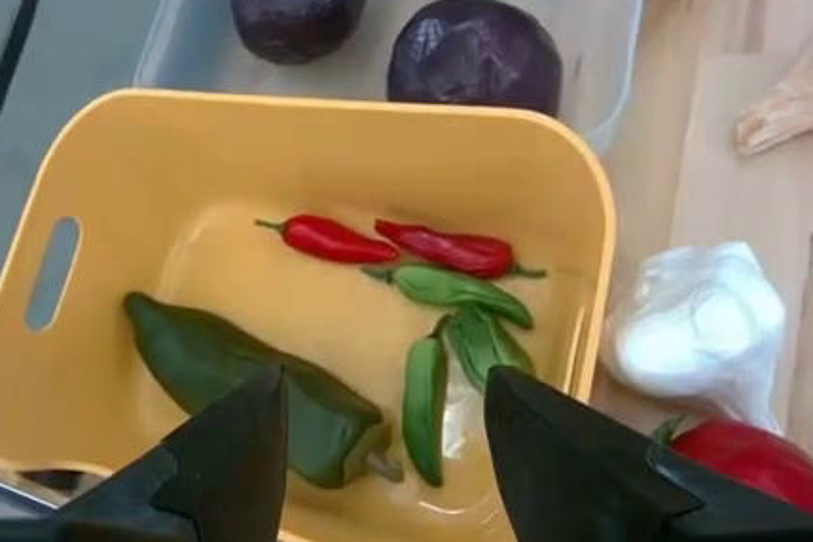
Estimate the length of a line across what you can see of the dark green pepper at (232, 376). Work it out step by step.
True span: about 13.4 cm
Edge pixels: (129, 317), (401, 474)
Span in the image = sqrt((401 - 129)^2 + (474 - 317)^2) = 314 px
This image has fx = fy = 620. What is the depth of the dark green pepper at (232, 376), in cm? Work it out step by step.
Depth = focal length * true span / span in the image = 620 * 13.4 / 314 = 26.5 cm
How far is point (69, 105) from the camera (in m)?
1.547
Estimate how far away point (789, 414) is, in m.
0.204
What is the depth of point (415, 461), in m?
0.232
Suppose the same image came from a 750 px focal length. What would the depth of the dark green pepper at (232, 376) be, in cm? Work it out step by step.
Depth = focal length * true span / span in the image = 750 * 13.4 / 314 = 32.0 cm
